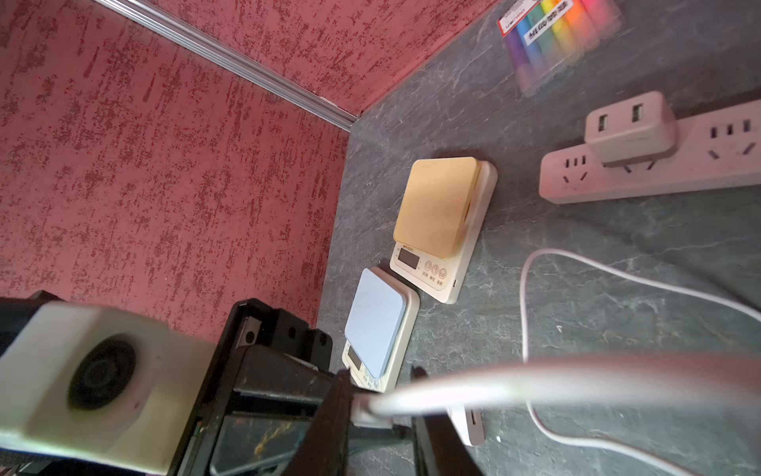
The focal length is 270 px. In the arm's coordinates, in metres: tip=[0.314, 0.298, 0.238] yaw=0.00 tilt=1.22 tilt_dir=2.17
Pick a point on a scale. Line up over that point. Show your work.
Scale: at (377, 325)
Where the gripper would land: (618, 376)
Error right in the picture ≈ -0.274 m
Error up in the picture ≈ 0.057 m
Picture right, in the arm's axes = (cos(yaw), sin(yaw)) = (cos(0.00), sin(0.00)) = (1.000, 0.000)
Picture up, in the arm's axes = (-sin(yaw), cos(yaw)) = (0.000, 1.000)
Move = error right * picture right + error up * picture up = -0.274 * (1.000, 0.000) + 0.057 * (0.000, 1.000) = (-0.274, 0.057) m
Goal = tip + move = (0.314, 0.298) + (-0.274, 0.057) = (0.040, 0.355) m
Distance to move = sqrt((-0.274)^2 + 0.057^2) = 0.280 m
Lined up already (within 0.02 m)? 0.280 >= 0.02, so no
